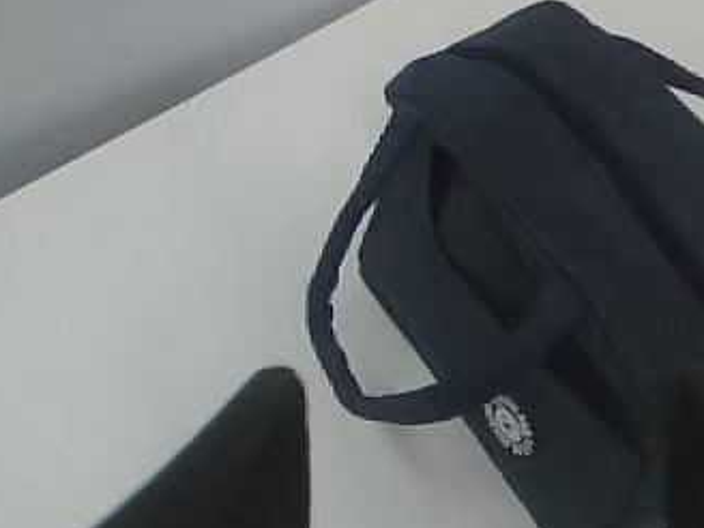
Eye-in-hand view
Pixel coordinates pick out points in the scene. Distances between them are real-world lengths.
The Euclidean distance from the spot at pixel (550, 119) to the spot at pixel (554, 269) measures 67 millimeters.
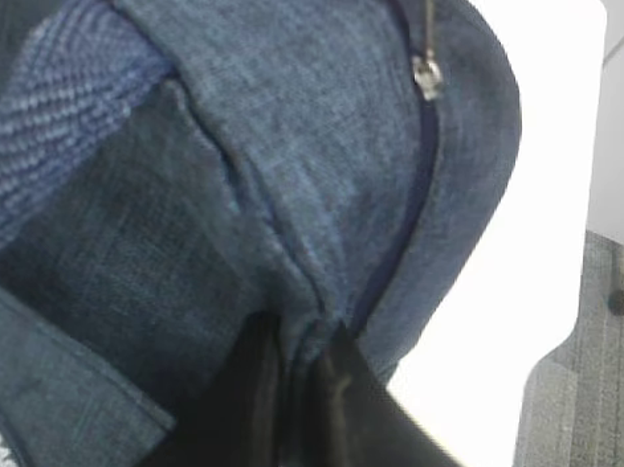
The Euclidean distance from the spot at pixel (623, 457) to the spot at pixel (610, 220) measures 451 millimeters.
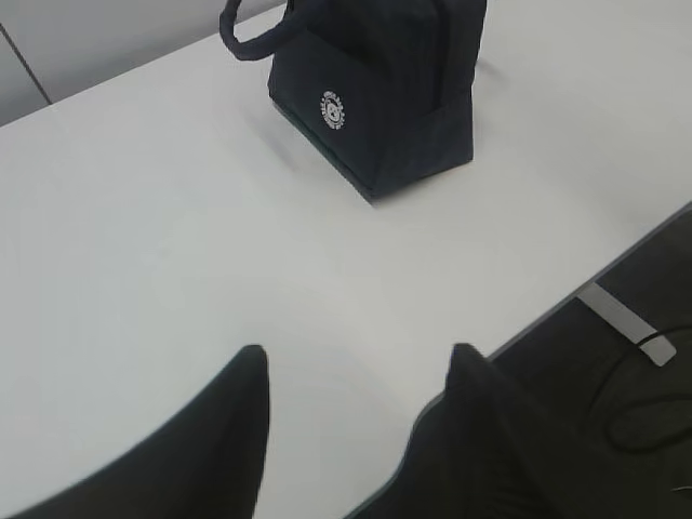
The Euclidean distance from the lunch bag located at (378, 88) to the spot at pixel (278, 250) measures 157 millimeters.
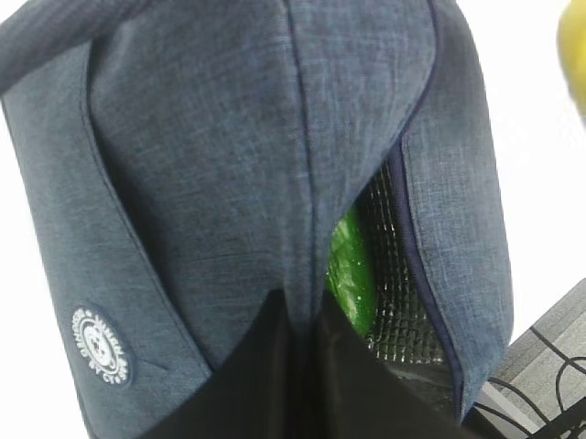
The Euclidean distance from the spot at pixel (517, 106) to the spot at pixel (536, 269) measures 155 millimeters.
